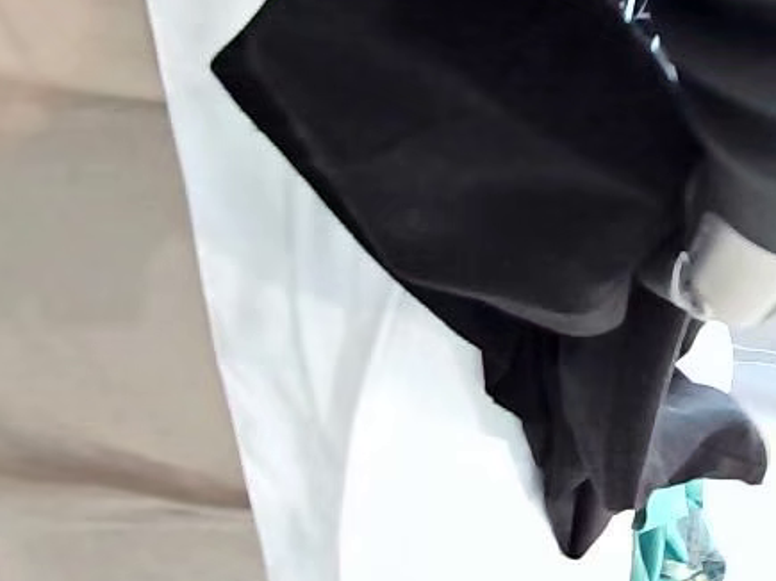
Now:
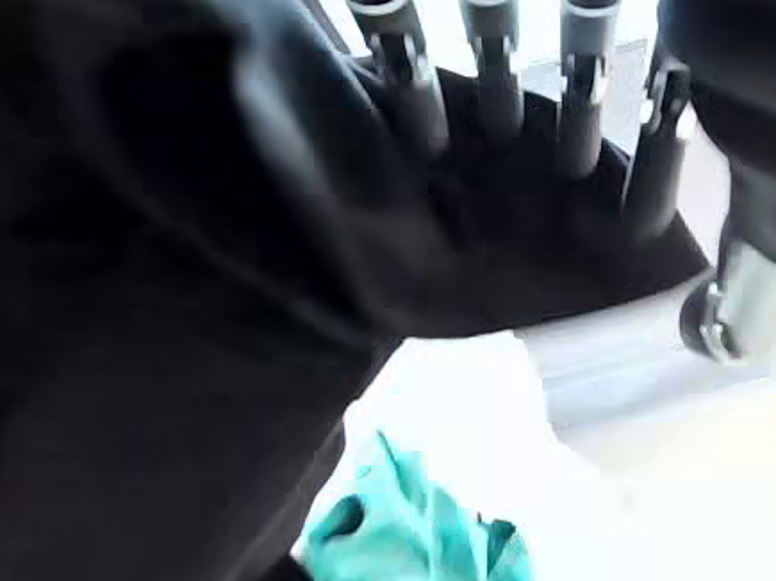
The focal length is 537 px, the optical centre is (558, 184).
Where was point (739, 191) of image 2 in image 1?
on the gripper
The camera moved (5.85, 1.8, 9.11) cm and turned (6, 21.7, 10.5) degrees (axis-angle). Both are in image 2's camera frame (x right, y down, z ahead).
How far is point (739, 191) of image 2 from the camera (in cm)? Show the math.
In image 1: it moves with the camera, so can't triangulate
Depth ≈ 8.2 cm
